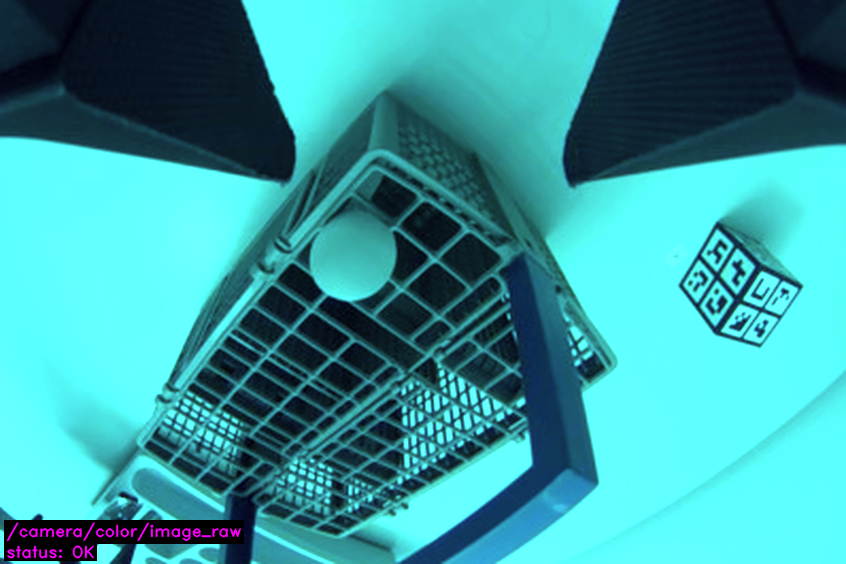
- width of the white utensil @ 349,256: 1.1 inches.
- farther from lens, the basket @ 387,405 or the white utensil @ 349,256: The basket.
